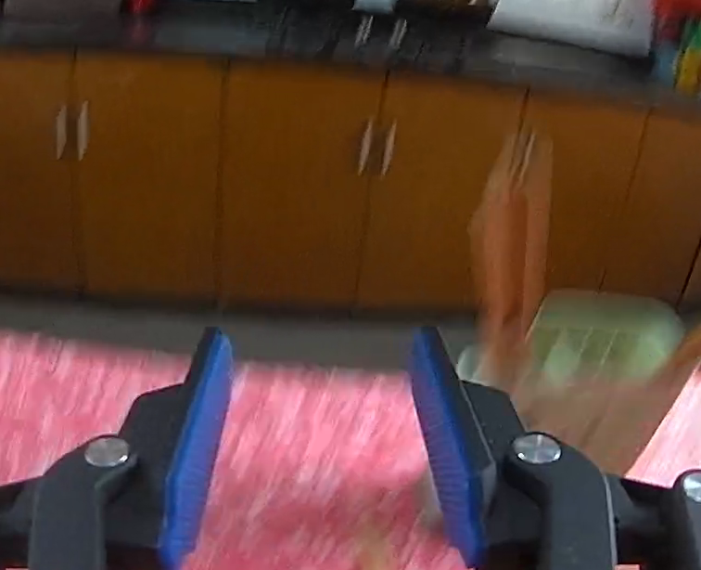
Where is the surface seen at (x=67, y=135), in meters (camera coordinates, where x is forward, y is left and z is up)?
(1.228, 0.689, 0.348)

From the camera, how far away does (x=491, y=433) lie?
91 mm

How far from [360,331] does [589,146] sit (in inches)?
32.14

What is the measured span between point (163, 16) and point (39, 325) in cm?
98.5

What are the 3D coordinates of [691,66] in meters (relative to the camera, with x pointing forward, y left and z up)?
(1.677, -1.244, 0.734)

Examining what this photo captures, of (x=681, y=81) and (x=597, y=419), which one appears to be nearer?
(x=597, y=419)

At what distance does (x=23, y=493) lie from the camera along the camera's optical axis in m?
0.07

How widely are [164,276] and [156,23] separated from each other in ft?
2.30

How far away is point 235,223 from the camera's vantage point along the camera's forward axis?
4.634 feet

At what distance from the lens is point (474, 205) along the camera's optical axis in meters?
1.48

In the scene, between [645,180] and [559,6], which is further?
[559,6]

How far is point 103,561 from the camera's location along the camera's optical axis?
0.06 meters

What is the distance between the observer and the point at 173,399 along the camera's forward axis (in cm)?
9.5

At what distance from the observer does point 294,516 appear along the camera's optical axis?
0.34 meters

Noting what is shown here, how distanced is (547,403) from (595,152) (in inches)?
53.74

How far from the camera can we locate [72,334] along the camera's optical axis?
1373 millimetres
